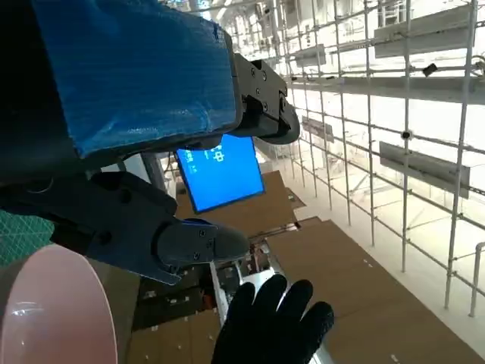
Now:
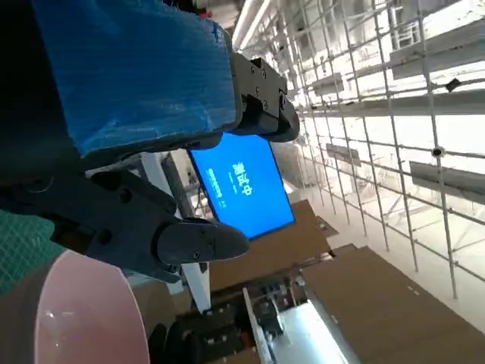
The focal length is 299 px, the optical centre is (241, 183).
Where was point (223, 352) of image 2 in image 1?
[185, 311]
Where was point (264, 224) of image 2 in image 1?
[234, 192]
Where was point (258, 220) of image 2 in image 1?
[227, 188]
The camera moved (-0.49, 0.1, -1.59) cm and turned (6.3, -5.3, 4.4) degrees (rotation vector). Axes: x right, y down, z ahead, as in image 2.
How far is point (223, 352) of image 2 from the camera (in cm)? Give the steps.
Match in image 1: (185, 311)
Lens distortion: small
Corrected for the turn = (185, 311) rotated by (-6.3, 5.3, -4.4) degrees = (223, 353)
Parallax in y = 353 − 352 = 1 px, too small to triangulate
Estimated depth ≈ 249.0 cm
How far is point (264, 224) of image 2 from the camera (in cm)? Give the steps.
Match in image 1: (234, 192)
Lens distortion: small
Corrected for the turn = (234, 192) rotated by (-6.3, 5.3, -4.4) degrees = (264, 225)
Parallax in y = 225 − 224 = 1 px, too small to triangulate
Estimated depth ≈ 133.6 cm
